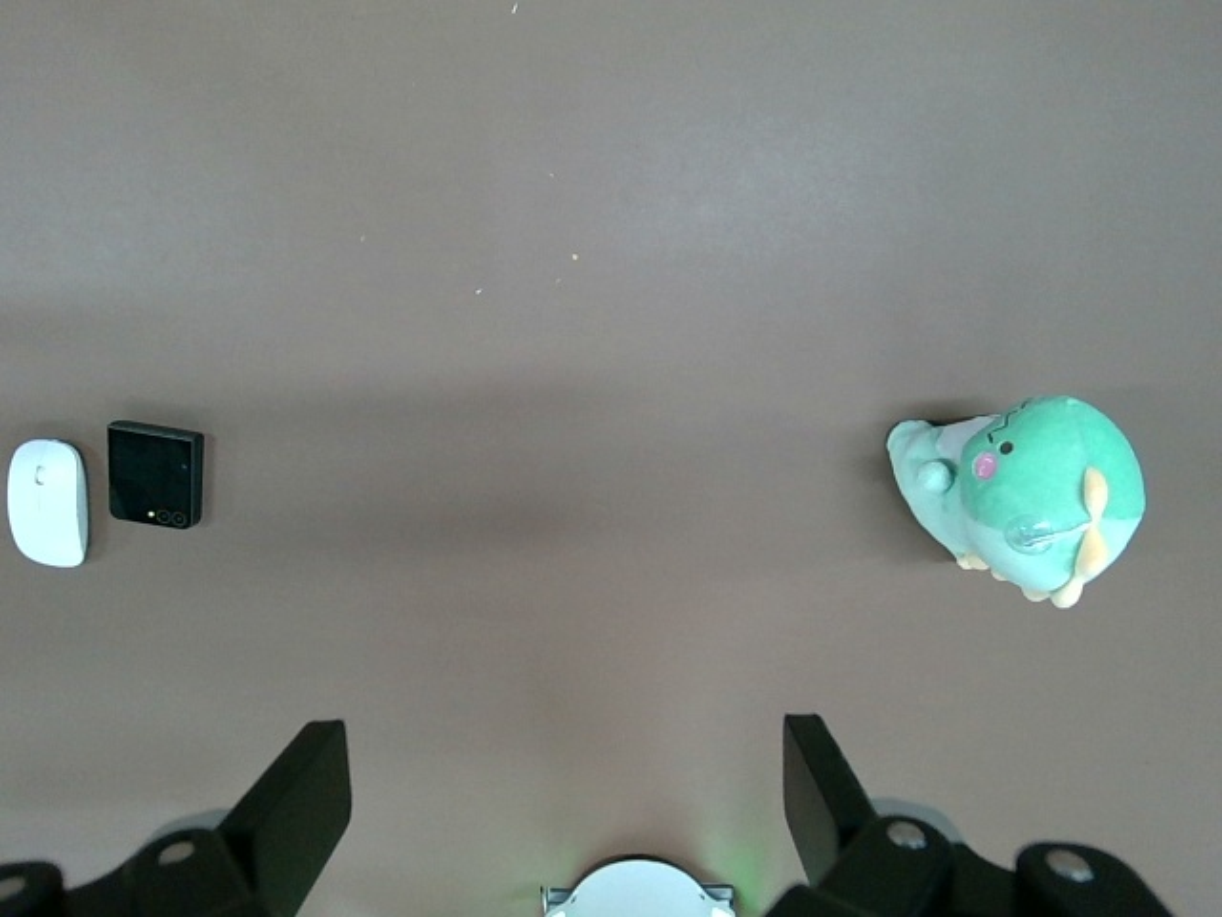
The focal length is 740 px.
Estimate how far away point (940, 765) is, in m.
0.68
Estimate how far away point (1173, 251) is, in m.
0.56
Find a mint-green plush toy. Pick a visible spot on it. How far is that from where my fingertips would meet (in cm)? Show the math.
Where the fingertips would meet: at (566, 730), depth ≈ 16.4 cm
Mint-green plush toy: at (1028, 491), depth ≈ 44.3 cm
Ahead = object depth − fingertip depth = 44.3 − 16.4 = 27.9 cm
Right of the fingertips ≈ 26.0 cm
Down from the fingertips ≈ -4.1 cm
Straight-line distance = √(ahead² + right² + down²) = √(27.9² + 26.0² + (-4.1)²) = 38.4 cm
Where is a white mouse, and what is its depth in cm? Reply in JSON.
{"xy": [48, 501], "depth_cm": 61.2}
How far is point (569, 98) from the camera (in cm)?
54.8
